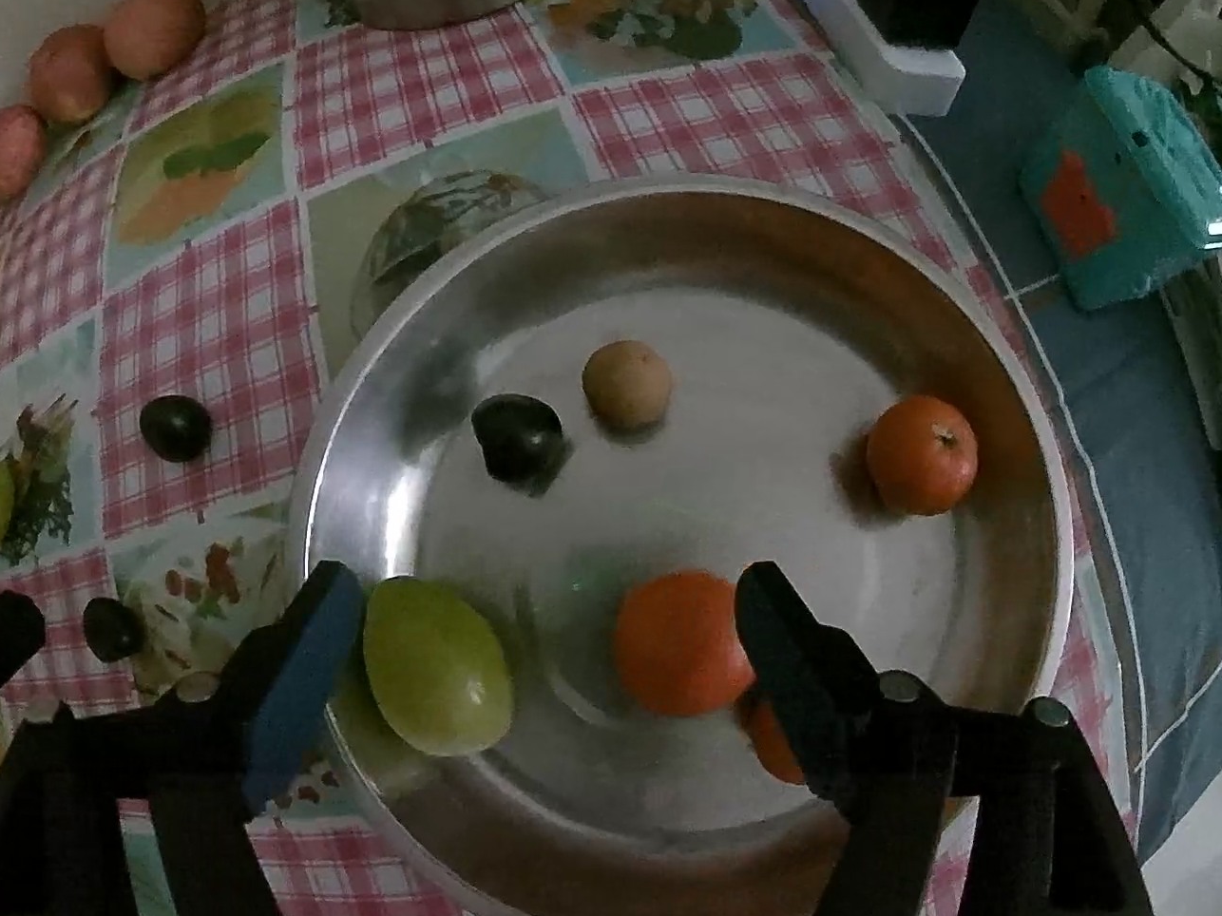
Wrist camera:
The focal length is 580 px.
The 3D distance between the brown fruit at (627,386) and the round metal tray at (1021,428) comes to 12.6 centimeters.
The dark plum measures 2.5 centimeters across.
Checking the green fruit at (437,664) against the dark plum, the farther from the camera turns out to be the dark plum.
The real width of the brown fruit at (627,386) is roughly 2.7 centimeters.
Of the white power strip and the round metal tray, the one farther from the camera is the white power strip.
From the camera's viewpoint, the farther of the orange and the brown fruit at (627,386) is the brown fruit.
